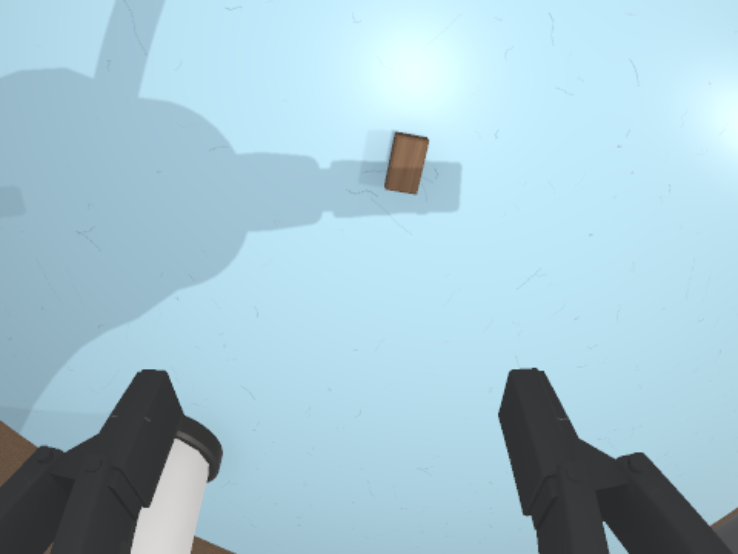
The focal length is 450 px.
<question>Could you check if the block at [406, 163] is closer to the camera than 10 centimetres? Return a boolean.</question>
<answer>false</answer>
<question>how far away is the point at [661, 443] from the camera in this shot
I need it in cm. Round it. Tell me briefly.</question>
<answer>Somewhere near 39 centimetres.</answer>
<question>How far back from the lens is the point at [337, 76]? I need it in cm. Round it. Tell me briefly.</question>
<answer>Looks like 20 centimetres.</answer>
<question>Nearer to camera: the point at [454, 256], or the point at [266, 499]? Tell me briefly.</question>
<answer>The point at [454, 256] is closer.</answer>
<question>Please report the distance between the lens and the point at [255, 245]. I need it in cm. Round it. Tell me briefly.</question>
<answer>Maybe 25 centimetres.</answer>
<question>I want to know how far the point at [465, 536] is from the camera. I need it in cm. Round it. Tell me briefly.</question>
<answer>It's about 46 centimetres away.</answer>
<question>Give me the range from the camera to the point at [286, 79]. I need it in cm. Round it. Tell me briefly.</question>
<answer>It's about 20 centimetres away.</answer>
